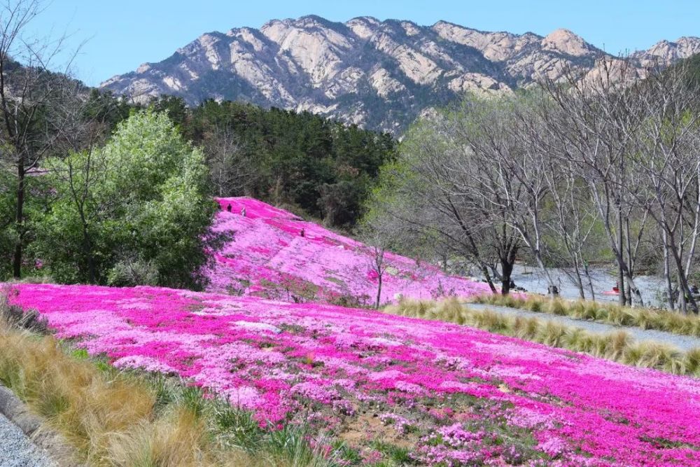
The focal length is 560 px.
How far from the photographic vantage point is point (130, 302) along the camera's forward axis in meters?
12.2

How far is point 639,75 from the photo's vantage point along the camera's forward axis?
48.4 feet

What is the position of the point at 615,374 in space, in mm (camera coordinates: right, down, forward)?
(4307, 2292, 9055)

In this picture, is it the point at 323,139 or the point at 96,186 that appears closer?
the point at 96,186

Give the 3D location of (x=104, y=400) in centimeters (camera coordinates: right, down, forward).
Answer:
(-231, 157, 527)

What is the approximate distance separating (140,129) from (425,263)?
55.1 ft

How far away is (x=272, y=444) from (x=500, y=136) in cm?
1709

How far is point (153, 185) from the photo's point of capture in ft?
77.5

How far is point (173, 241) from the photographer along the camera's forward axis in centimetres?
2144

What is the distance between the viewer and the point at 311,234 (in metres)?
39.8

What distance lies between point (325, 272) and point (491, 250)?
956cm

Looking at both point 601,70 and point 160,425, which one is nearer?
point 160,425

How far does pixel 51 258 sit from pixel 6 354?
14.9 metres

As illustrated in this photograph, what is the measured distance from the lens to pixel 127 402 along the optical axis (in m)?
5.25

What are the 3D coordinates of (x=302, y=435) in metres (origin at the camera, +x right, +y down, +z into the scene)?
(-0.40, 1.68, 4.64)

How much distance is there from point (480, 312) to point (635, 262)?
9.91m

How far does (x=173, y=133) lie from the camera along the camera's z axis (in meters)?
26.0

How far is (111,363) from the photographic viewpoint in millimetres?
7273

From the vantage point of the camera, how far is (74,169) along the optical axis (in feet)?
67.1

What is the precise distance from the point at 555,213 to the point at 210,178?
3410 cm

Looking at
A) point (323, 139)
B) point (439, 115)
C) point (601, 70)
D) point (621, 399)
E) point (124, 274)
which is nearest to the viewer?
point (621, 399)

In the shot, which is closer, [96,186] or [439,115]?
[96,186]

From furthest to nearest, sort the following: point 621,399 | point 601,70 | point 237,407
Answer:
point 601,70 > point 621,399 > point 237,407
